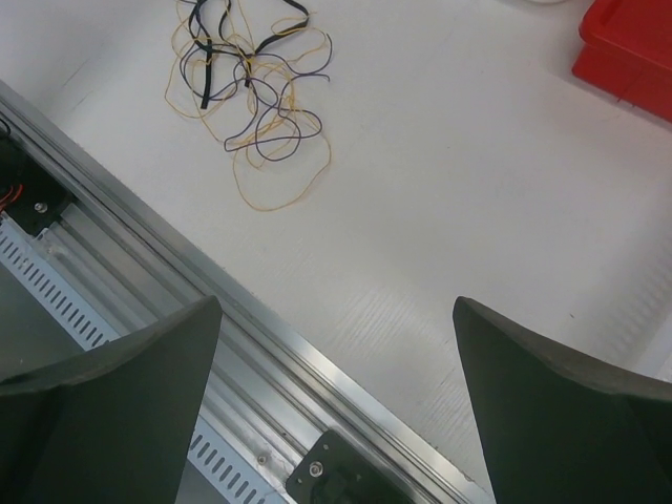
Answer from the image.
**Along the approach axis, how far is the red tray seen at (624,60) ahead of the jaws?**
Estimated 30.1 centimeters.

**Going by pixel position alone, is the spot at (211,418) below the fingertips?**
Yes.

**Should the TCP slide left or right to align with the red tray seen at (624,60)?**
Confirmed: right.

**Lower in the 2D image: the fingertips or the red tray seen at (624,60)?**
The fingertips are lower in the 2D image.

